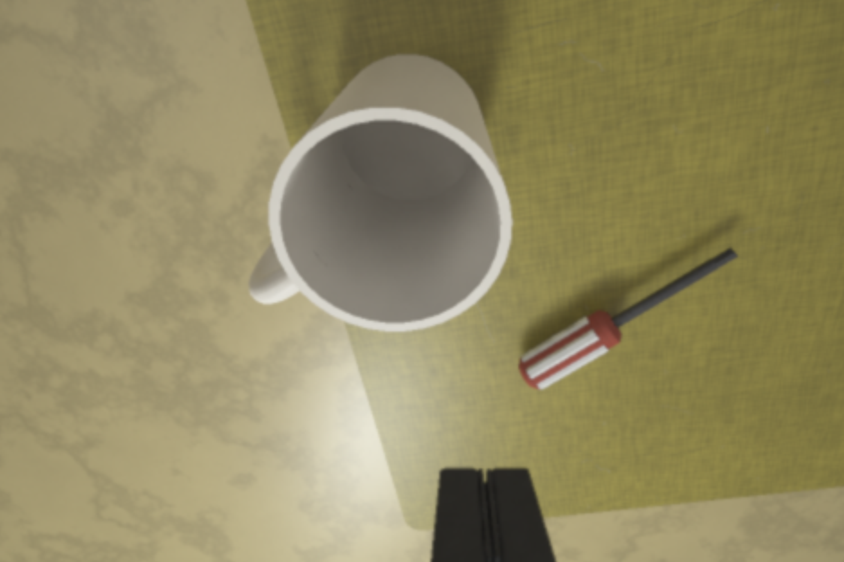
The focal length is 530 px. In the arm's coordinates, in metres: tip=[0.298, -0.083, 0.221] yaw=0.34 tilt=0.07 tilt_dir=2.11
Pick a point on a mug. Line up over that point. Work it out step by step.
Mug: at (389, 202)
Spot straight below the gripper: (455, 192)
Offset right in the picture ≈ -0.031 m
Offset up in the picture ≈ -0.001 m
Picture right, in the arm's axes = (cos(yaw), sin(yaw)) = (cos(0.34), sin(0.34)) = (0.943, 0.333)
Picture up, in the arm's axes = (-sin(yaw), cos(yaw)) = (-0.333, 0.943)
Move = offset right × picture right + offset up × picture up = -0.031 × (0.943, 0.333) + (-0.001) × (-0.333, 0.943) = (-0.029, -0.011) m
Goal = tip + move = (0.298, -0.083) + (-0.029, -0.011) = (0.269, -0.094) m
Distance to move = √((-0.029)² + (-0.011)²) = 0.031 m
Lined up already (within 0.02 m)? 0.031 ≥ 0.02, so no
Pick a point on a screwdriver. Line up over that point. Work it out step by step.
Screwdriver: at (601, 330)
Spot straight below the gripper: (455, 192)
Offset right in the picture ≈ 0.075 m
Offset up in the picture ≈ -0.066 m
Picture right, in the arm's axes = (cos(yaw), sin(yaw)) = (cos(0.34), sin(0.34)) = (0.943, 0.333)
Picture up, in the arm's axes = (-sin(yaw), cos(yaw)) = (-0.333, 0.943)
Move = offset right × picture right + offset up × picture up = 0.075 × (0.943, 0.333) + (-0.066) × (-0.333, 0.943) = (0.093, -0.037) m
Goal = tip + move = (0.298, -0.083) + (0.093, -0.037) = (0.391, -0.120) m
Distance to move = √(0.093² + (-0.037)²) = 0.100 m
Lined up already (within 0.02 m)? 0.100 ≥ 0.02, so no
